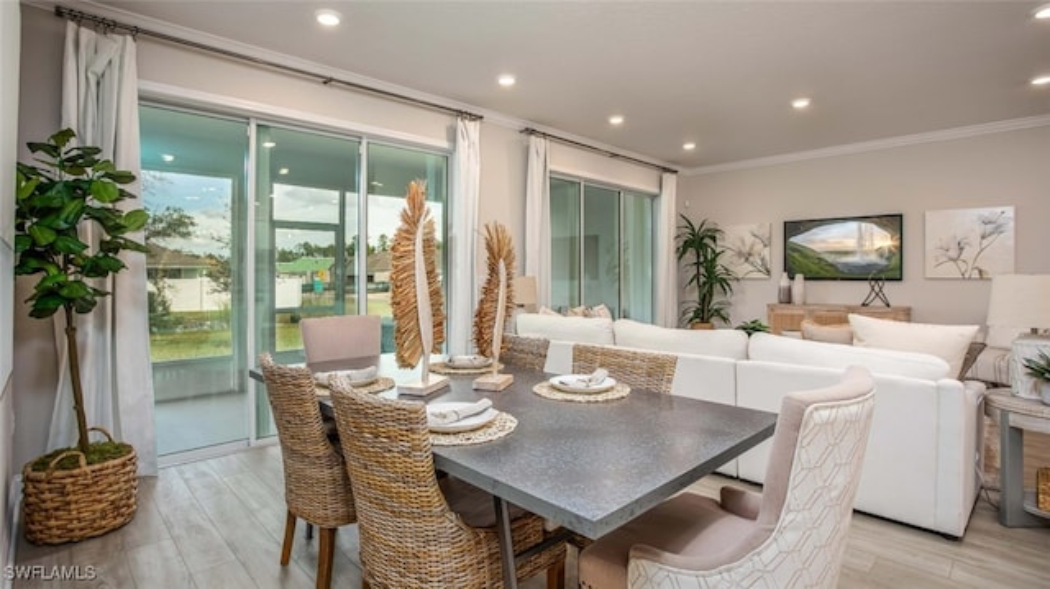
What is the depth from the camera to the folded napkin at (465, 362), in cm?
251.2
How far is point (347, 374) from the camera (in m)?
2.047
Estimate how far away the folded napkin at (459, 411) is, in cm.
156.3
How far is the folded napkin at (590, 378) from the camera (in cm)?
202.9
